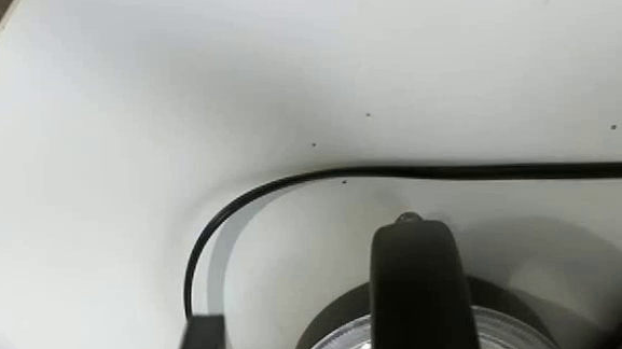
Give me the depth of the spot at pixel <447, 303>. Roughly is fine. Roughly 0.27 meters
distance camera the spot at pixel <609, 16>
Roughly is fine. Roughly 0.34 meters
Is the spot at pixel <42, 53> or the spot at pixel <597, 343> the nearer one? The spot at pixel <42, 53>
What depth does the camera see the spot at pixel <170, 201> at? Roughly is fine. Roughly 0.39 meters
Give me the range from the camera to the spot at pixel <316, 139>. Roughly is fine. Roughly 0.37 meters
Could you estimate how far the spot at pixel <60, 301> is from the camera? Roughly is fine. Roughly 0.42 meters
